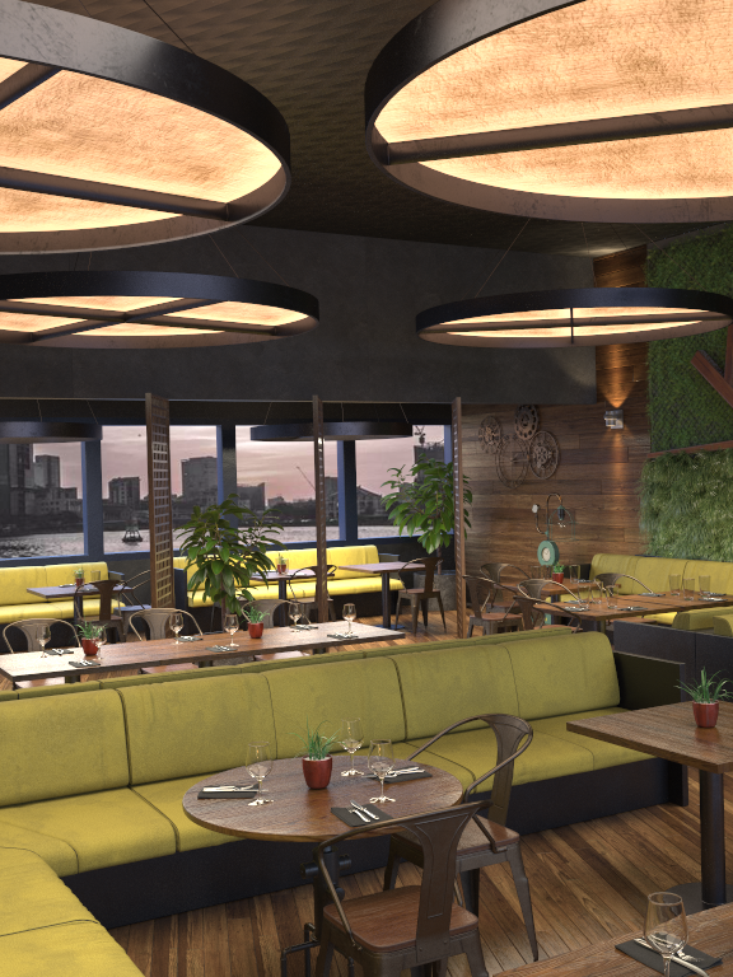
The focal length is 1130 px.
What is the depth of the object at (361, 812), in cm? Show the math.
Edges: (330, 810), (391, 819)
True span ≈ 20.3 cm
Span in the image = √((391 - 330)² + (819 - 810)²) = 62 px
Depth = focal length · true span / span in the image = 1130 · 20.3 / 62 = 370.0 cm
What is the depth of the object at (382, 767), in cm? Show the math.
Edges: (382, 740), (382, 804)
True span ≈ 22.4 cm
Span in the image = 804 - 740 = 64 px
Depth = focal length · true span / span in the image = 1130 · 22.4 / 64 = 395.5 cm
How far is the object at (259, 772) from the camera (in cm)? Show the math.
Edges: (257, 743), (263, 804)
True span ≈ 21.3 cm
Span in the image = √((263 - 257)² + (804 - 743)²) = 61 px
Depth = focal length · true span / span in the image = 1130 · 21.3 / 61 = 394.6 cm
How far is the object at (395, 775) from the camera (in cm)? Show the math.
Edges: (372, 780), (428, 769)
True span ≈ 21.3 cm
Span in the image = √((428 - 372)² + (780 - 769)²) = 57 px
Depth = focal length · true span / span in the image = 1130 · 21.3 / 57 = 422.3 cm
